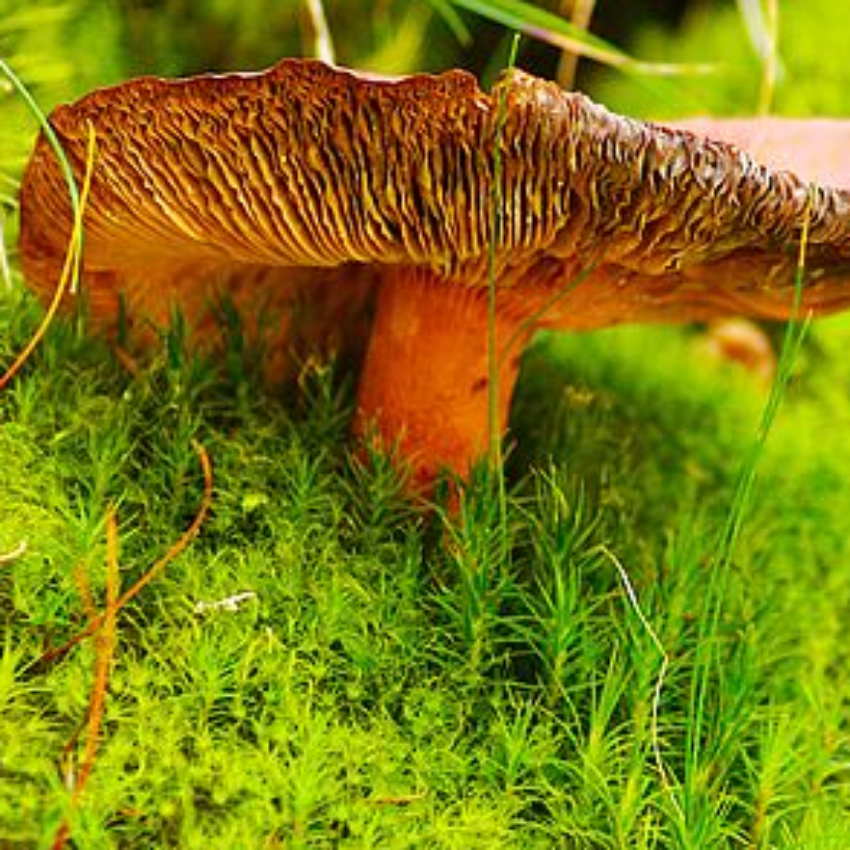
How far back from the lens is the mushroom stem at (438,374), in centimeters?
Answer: The depth is 23.1 centimeters.
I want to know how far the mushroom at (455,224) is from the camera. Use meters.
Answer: The mushroom at (455,224) sits about 0.212 meters away.
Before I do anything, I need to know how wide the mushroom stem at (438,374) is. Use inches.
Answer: It measures about 0.6 inches.
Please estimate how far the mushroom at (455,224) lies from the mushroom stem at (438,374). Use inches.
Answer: They're about 0.9 inches apart.
